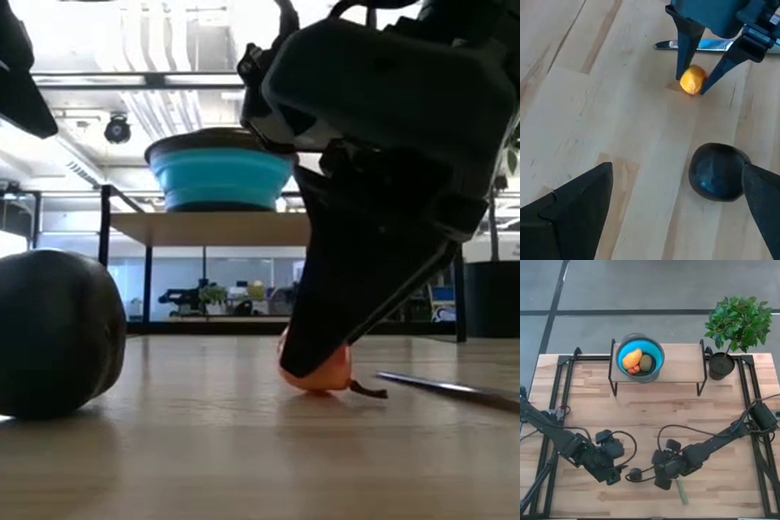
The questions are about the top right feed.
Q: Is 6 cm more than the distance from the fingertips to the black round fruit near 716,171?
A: Nope
